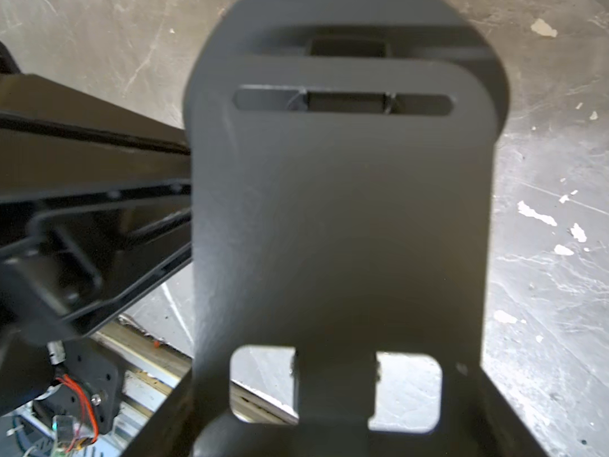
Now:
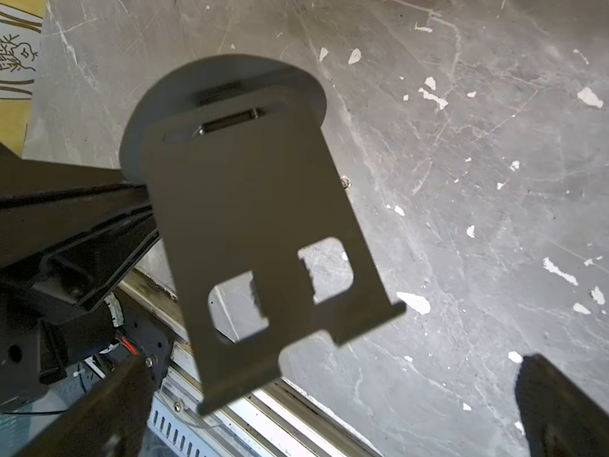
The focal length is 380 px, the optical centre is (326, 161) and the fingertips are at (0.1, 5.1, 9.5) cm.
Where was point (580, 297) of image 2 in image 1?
[561, 238]
